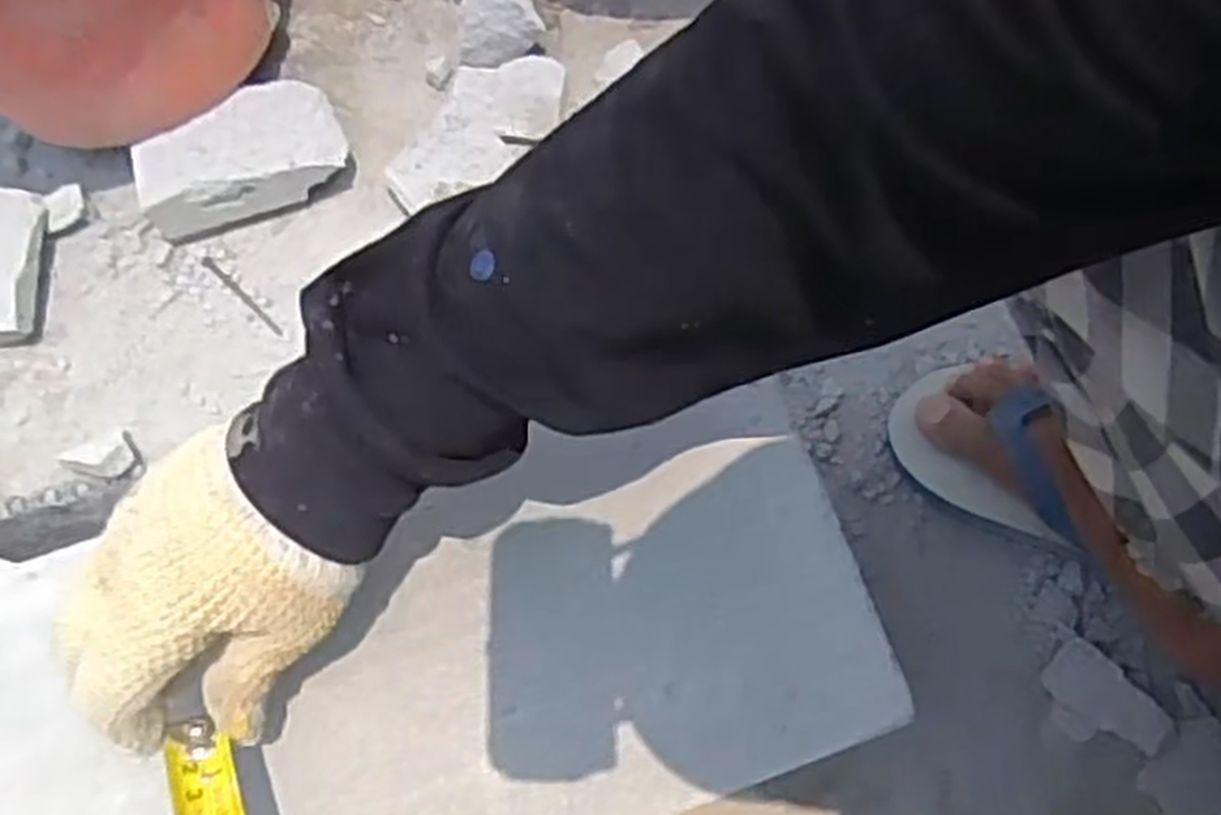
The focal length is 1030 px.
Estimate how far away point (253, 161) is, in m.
0.671
